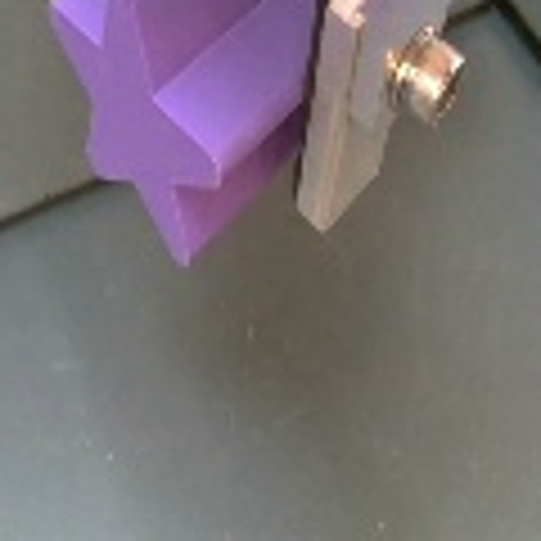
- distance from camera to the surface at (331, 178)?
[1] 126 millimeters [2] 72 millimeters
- [1]
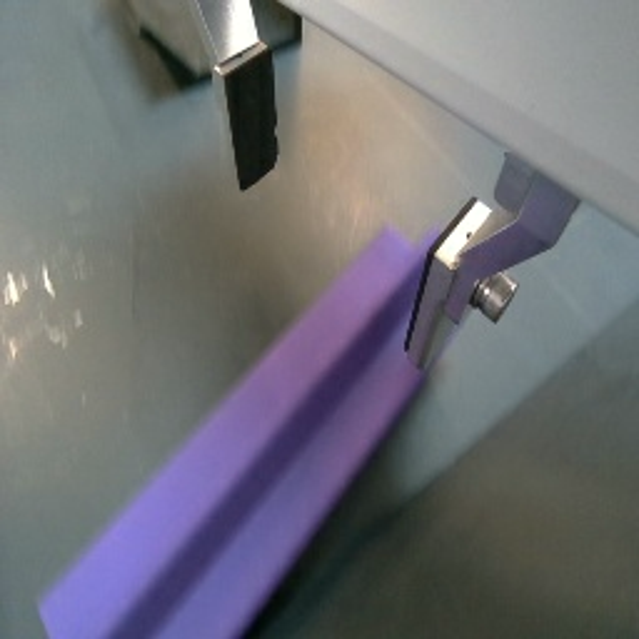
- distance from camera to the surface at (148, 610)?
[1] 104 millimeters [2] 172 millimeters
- [1]
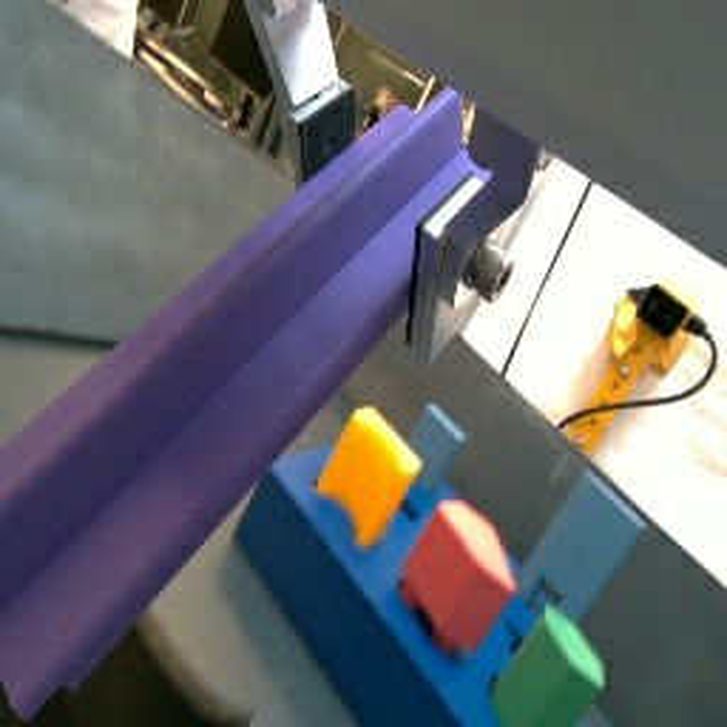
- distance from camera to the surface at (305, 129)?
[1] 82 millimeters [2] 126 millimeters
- [2]
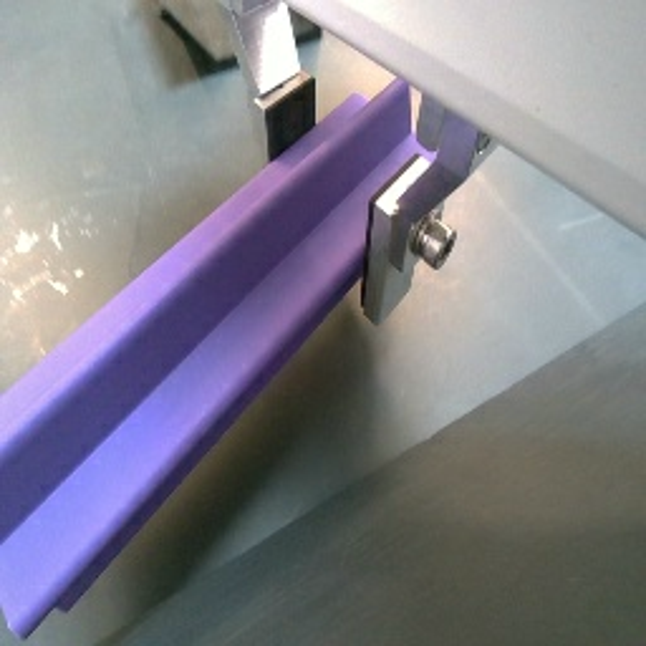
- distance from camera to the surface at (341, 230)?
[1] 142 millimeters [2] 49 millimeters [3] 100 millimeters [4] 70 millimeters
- [1]
